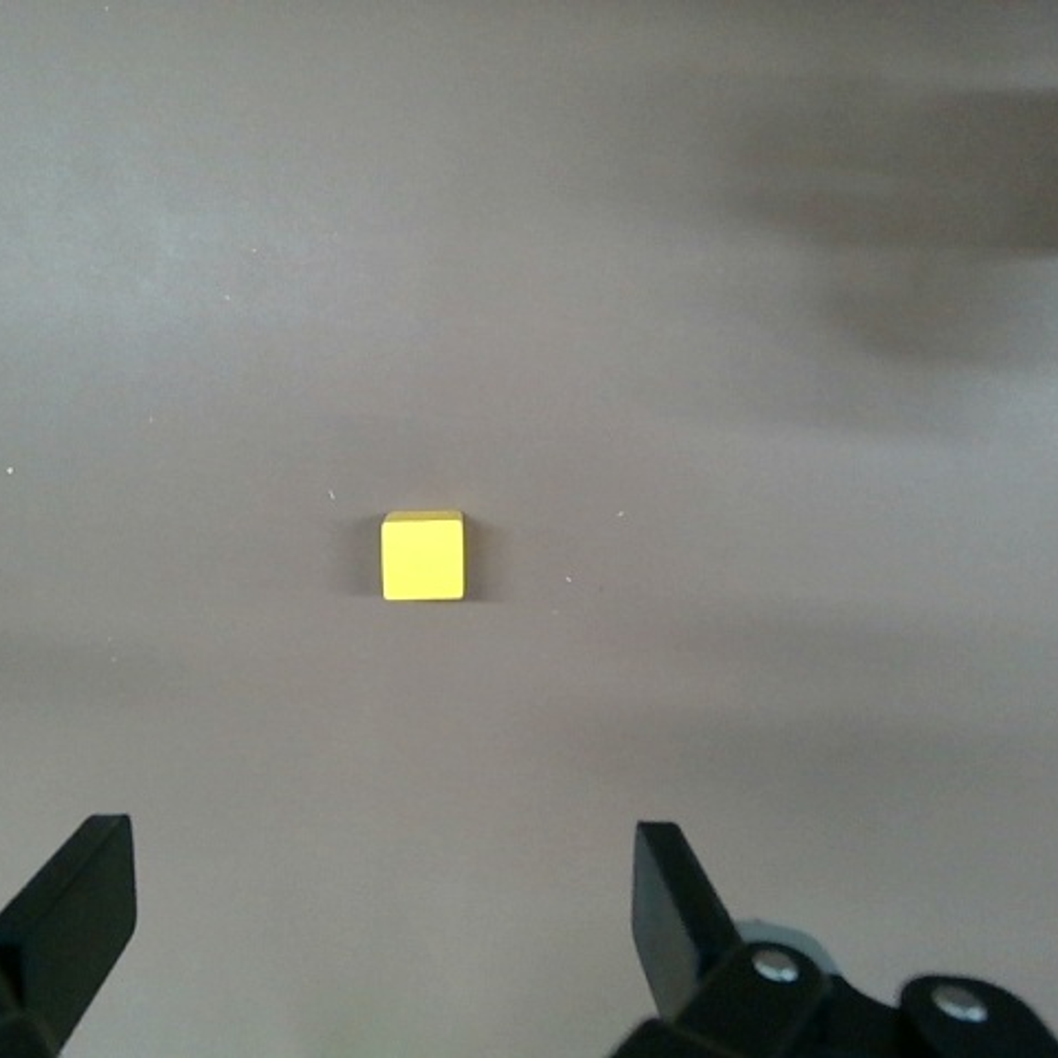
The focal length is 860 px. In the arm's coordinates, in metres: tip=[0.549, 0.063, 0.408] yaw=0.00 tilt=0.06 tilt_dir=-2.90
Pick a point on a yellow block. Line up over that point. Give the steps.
Yellow block: pixel (422, 541)
Going straight down, the gripper lands at: (458, 553)
Gap right in the image ≈ -0.022 m
Gap up in the image ≈ 0.007 m
Image right, in the arm's axes = (cos(yaw), sin(yaw)) = (cos(0.00), sin(0.00)) = (1.000, 0.000)
Image up, in the arm's axes = (-sin(yaw), cos(yaw)) = (0.000, 1.000)
Move = gap right × image right + gap up × image up = -0.022 × (1.000, 0.000) + 0.007 × (0.000, 1.000) = (-0.022, 0.007) m
Goal = tip + move = (0.549, 0.063) + (-0.022, 0.007) = (0.527, 0.070) m
Distance to move = √((-0.022)² + 0.007²) = 0.023 m
Lined up before moving (within 0.02 m)? 0.023 ≥ 0.02, so no
